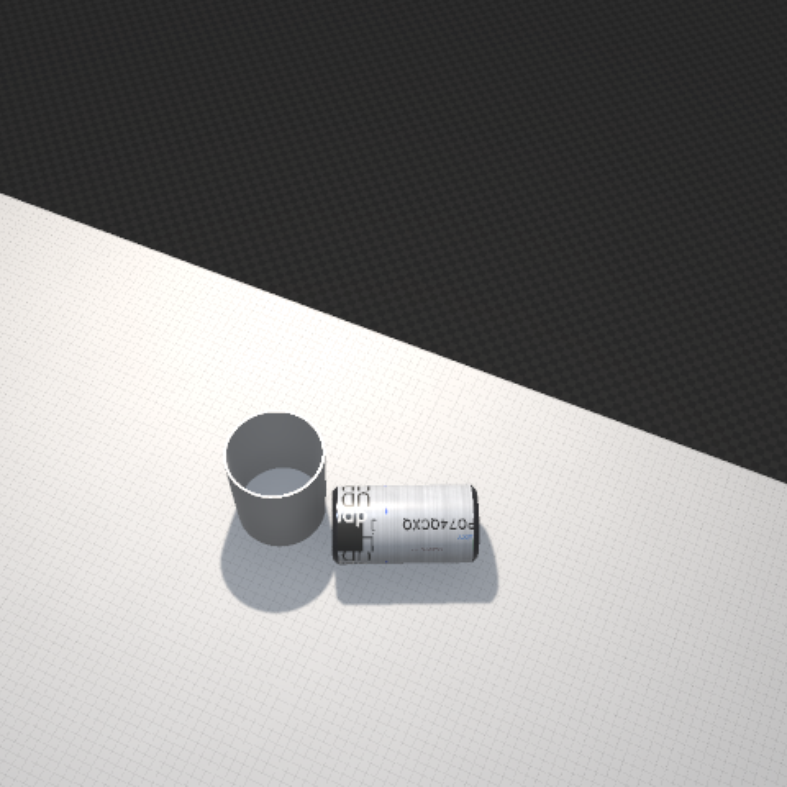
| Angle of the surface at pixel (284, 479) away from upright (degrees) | 90 |
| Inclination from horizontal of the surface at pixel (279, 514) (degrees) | 88 |
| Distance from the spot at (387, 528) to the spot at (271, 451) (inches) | 5.4 |
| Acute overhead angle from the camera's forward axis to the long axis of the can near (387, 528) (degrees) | 88 |
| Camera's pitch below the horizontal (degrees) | 57 |
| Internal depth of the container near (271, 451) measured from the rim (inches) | 3.6 |
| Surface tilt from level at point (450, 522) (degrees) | 24 |
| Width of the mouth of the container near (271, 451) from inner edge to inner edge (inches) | 3.1 |
